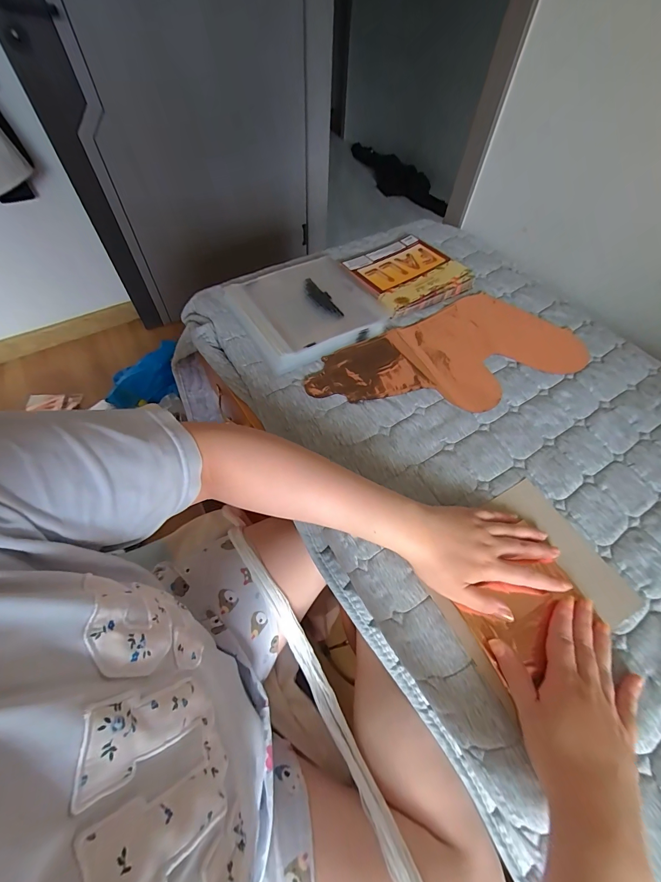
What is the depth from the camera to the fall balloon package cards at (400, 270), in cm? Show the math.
Edge pixels: (342, 263), (472, 283)
Physical span across the line of sight: about 25.0 cm
Span in the image = sqrt((472 - 342)^2 + (283 - 263)^2) = 132 px
Focal length: about 340 px
Distance = focal length * physical span / span in the image = 340 * 25.0 / 132 = 64.4 cm
